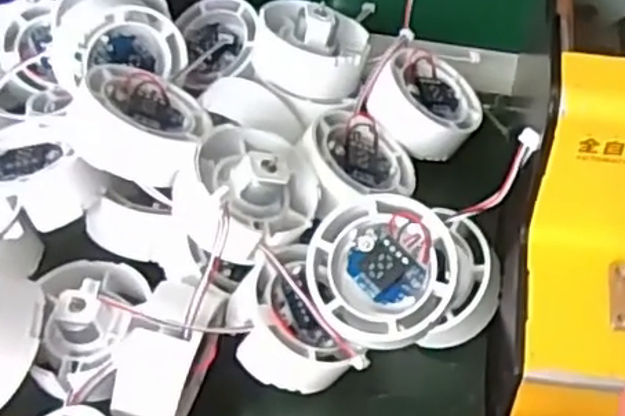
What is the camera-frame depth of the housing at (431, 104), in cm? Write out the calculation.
Edges: (384, 66), (464, 143)
True size parallel to the image plane ≈ 5.5 cm
Size in pixels = √((464 − 384)² + (143 − 66)²) = 111 px
Focal length ≈ 820 px
Depth = focal length × true size / size in pixels = 820 × 5.5 / 111 = 40.6 cm
